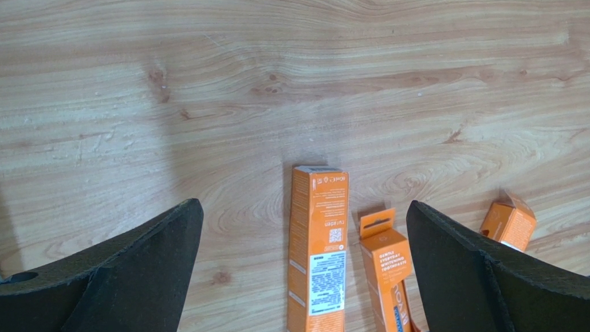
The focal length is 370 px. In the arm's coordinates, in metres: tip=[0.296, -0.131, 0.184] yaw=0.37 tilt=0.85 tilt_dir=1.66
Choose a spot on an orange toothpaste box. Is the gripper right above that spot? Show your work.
Orange toothpaste box: at (508, 225)
Going straight down, the gripper lands at: (243, 172)
Error right in the picture ≈ 0.260 m
Error up in the picture ≈ -0.056 m
Picture right, in the arm's axes = (cos(yaw), sin(yaw)) = (cos(0.37), sin(0.37)) = (0.932, 0.362)
Picture up, in the arm's axes = (-sin(yaw), cos(yaw)) = (-0.362, 0.932)
Move = error right * picture right + error up * picture up = 0.260 * (0.932, 0.362) + (-0.056) * (-0.362, 0.932) = (0.263, 0.042) m
Target = tip + move = (0.296, -0.131) + (0.263, 0.042) = (0.559, -0.089) m
Length of the move = sqrt(0.263^2 + 0.042^2) = 0.266 m
Lined up (within 0.02 m)? 0.266 >= 0.02, so no
